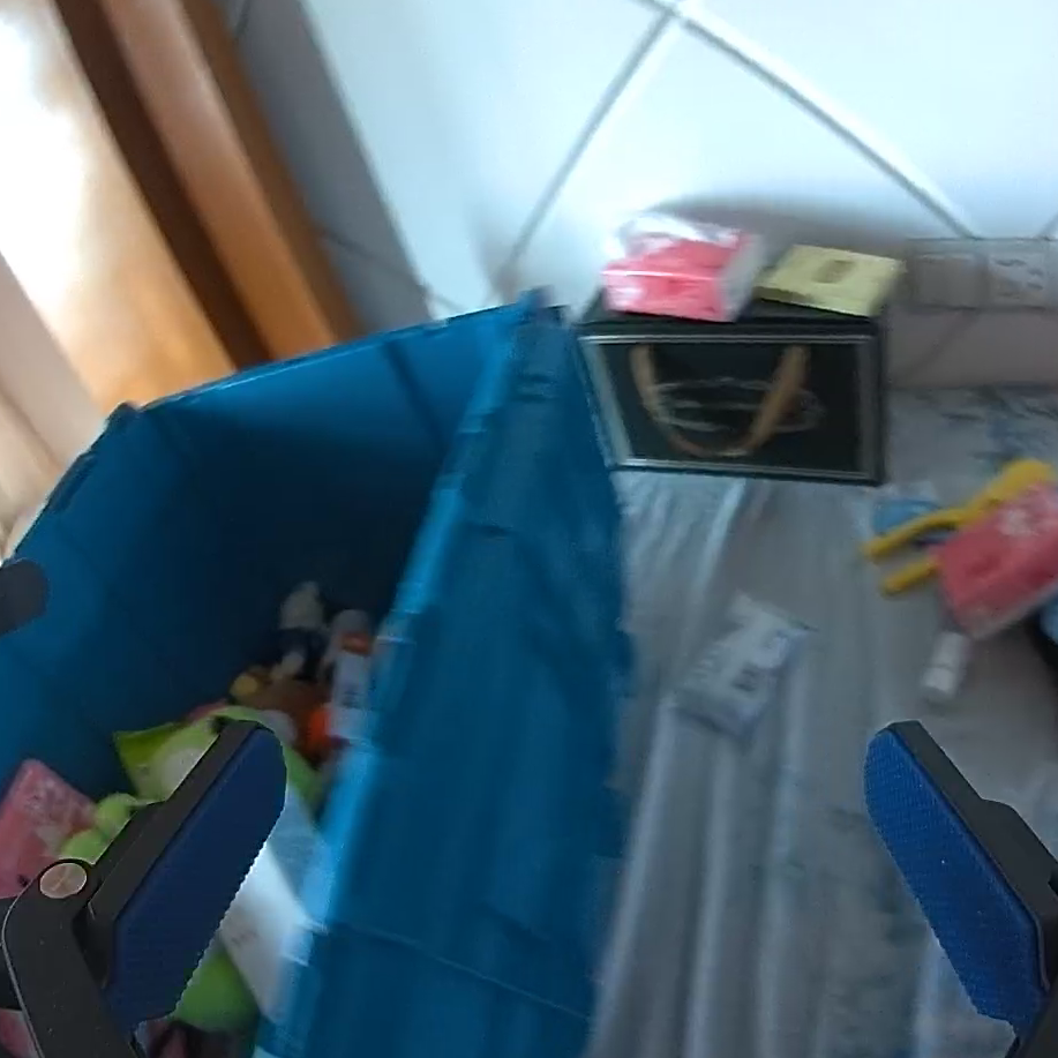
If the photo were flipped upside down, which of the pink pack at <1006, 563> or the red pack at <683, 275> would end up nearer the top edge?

the pink pack

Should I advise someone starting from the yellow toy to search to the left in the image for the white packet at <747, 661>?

yes

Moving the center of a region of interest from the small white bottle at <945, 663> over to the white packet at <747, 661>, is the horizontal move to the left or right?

left

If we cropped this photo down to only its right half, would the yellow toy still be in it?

yes

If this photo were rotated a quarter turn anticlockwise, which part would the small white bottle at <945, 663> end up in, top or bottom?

top

